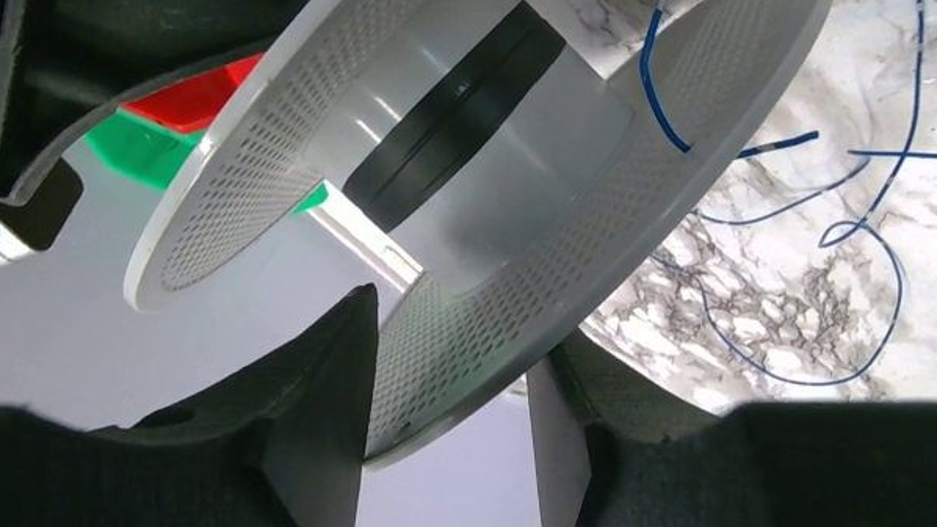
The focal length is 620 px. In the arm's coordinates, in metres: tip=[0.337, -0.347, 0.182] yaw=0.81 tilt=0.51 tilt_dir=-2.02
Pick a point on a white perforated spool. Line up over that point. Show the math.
White perforated spool: at (321, 57)
Spot straight below the gripper: (450, 300)
Error right in the picture: about -0.024 m
Error up in the picture: about 0.064 m
Picture right, in the arm's axes = (cos(yaw), sin(yaw)) = (cos(0.81), sin(0.81)) = (0.689, 0.724)
Picture up, in the arm's axes = (-sin(yaw), cos(yaw)) = (-0.724, 0.689)
Move = error right * picture right + error up * picture up = -0.024 * (0.689, 0.724) + 0.064 * (-0.724, 0.689) = (-0.063, 0.027) m
New position = tip + move = (0.337, -0.347) + (-0.063, 0.027) = (0.274, -0.320) m
Distance to move = sqrt((-0.063)^2 + 0.027^2) = 0.069 m
Already lined up (within 0.02 m)? 0.069 >= 0.02, so no
